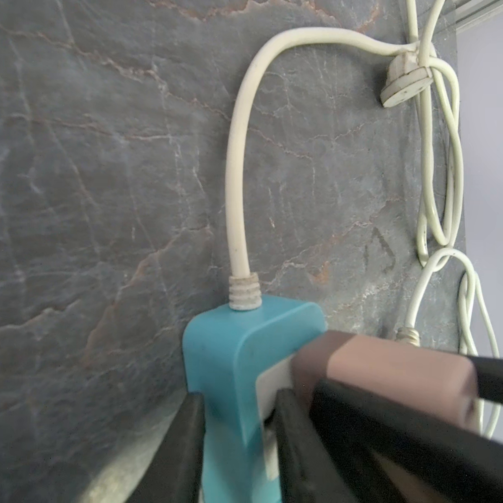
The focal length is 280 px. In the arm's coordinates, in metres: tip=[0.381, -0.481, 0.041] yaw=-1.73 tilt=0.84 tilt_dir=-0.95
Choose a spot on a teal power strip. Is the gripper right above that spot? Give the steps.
Teal power strip: pixel (235, 343)
Spot straight below the gripper: (231, 410)
Offset right in the picture ≈ -0.003 m
Offset up in the picture ≈ 0.022 m
Picture right, in the arm's axes = (cos(yaw), sin(yaw)) = (cos(-1.73), sin(-1.73)) = (-0.159, -0.987)
Picture up, in the arm's axes = (-sin(yaw), cos(yaw)) = (0.987, -0.159)
Move = offset right × picture right + offset up × picture up = -0.003 × (-0.159, -0.987) + 0.022 × (0.987, -0.159) = (0.022, -0.001) m
Goal = tip + move = (0.381, -0.481) + (0.022, -0.001) = (0.403, -0.482) m
Length of the move = √(0.022² + (-0.001)²) = 0.022 m
Lined up (within 0.02 m)? 0.022 ≥ 0.02, so no
